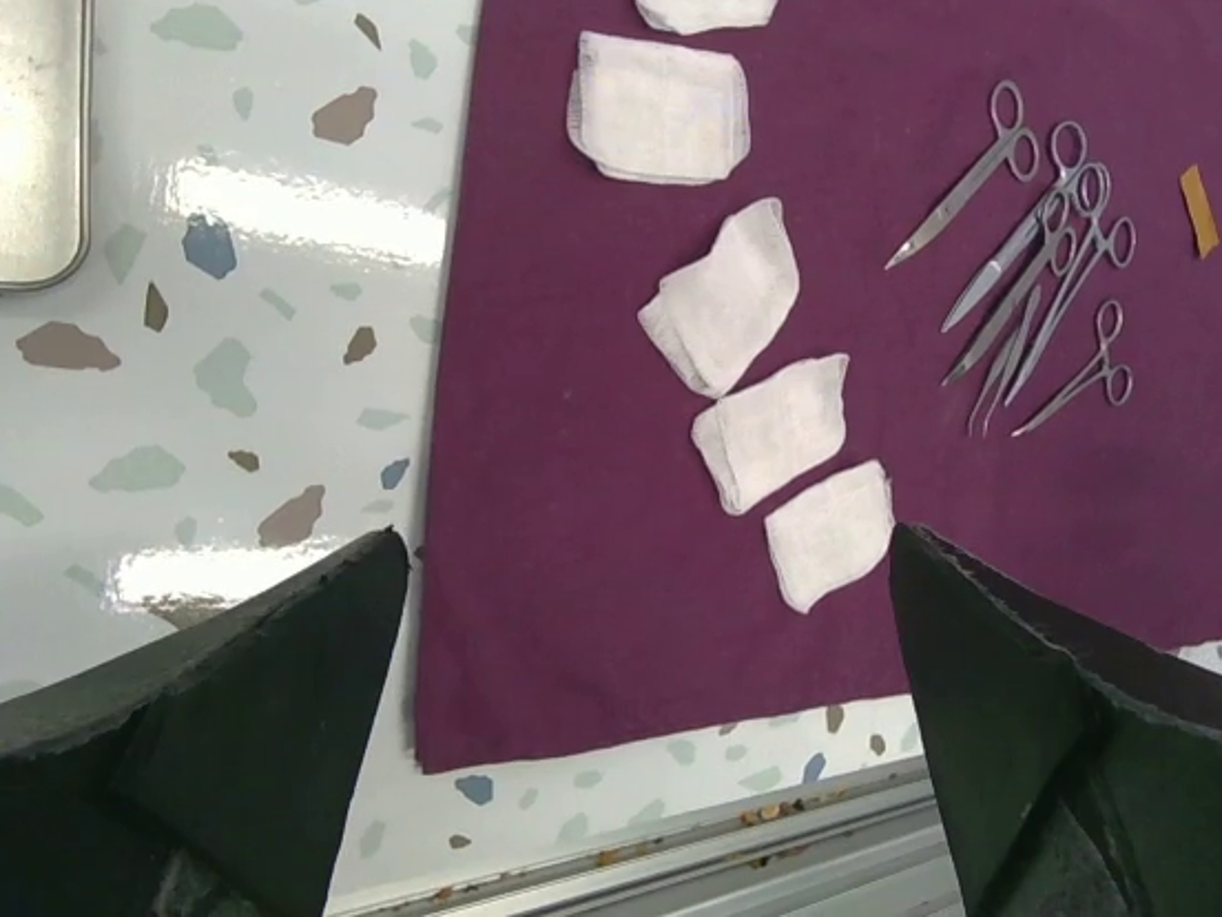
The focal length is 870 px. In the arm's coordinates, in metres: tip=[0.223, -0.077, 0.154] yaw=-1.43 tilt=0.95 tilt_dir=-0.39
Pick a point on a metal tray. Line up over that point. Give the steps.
Metal tray: at (9, 202)
Where the gripper would land: (388, 444)
Error right in the image ~ -0.091 m
Error up in the image ~ 0.065 m
Image right, in the arm's axes = (cos(yaw), sin(yaw)) = (cos(-1.43), sin(-1.43)) = (0.140, -0.990)
Image up, in the arm's axes = (-sin(yaw), cos(yaw)) = (0.990, 0.140)
Move = error right * image right + error up * image up = -0.091 * (0.140, -0.990) + 0.065 * (0.990, 0.140) = (0.052, 0.099) m
New position = tip + move = (0.223, -0.077) + (0.052, 0.099) = (0.275, 0.022) m
Length of the move = sqrt(0.052**2 + 0.099**2) = 0.112 m
Lined up before moving (within 0.02 m)? 0.112 >= 0.02, so no
